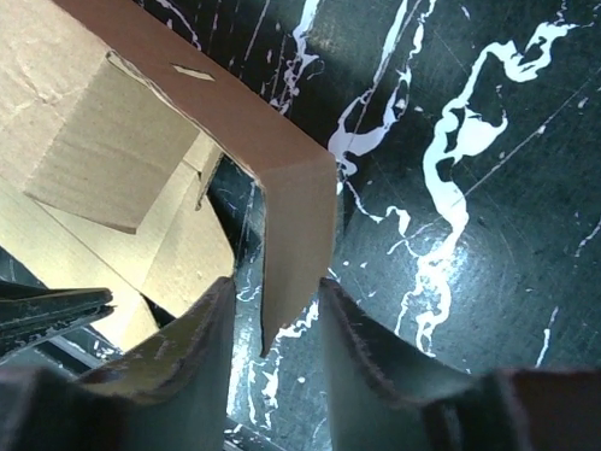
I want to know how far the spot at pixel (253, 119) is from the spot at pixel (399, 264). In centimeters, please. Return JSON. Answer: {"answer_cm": 9.1}
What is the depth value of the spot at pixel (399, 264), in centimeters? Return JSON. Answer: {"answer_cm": 20.7}
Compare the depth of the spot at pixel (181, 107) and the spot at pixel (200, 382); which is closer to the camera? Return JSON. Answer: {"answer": "spot at pixel (200, 382)"}
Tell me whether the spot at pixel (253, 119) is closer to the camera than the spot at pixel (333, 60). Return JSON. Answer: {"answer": true}
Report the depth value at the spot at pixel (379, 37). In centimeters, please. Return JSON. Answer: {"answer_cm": 18.2}
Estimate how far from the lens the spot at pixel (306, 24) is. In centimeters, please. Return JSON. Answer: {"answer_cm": 19.2}
